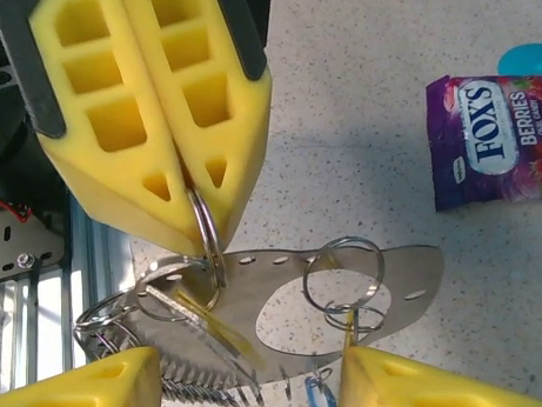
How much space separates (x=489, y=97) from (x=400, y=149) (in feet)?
0.27

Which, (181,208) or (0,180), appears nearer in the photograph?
(181,208)

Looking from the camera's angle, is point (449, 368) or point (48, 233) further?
point (48, 233)

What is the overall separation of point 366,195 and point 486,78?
150 millimetres

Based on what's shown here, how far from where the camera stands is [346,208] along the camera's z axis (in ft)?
1.27

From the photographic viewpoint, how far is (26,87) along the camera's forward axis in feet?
0.30

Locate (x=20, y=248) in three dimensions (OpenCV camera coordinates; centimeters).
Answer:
(-22.1, 4.0, 39.3)

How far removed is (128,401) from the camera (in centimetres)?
7.1

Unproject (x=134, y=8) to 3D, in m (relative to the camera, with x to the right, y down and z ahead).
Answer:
(-0.029, -0.042, 0.097)

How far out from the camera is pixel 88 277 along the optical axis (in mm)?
384

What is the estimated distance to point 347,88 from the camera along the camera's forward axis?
45.8 cm

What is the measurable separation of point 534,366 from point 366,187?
0.573 ft

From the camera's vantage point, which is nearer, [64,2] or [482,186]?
[64,2]

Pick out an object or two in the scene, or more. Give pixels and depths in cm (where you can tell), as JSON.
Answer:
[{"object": "keyring", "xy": [376, 280]}, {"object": "blue tag", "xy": [319, 397], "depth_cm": 31.5}]

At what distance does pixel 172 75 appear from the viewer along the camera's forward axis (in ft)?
0.32

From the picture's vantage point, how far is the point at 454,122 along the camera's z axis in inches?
15.68

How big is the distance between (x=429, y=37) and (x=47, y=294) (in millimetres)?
444

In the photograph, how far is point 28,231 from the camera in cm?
40.1
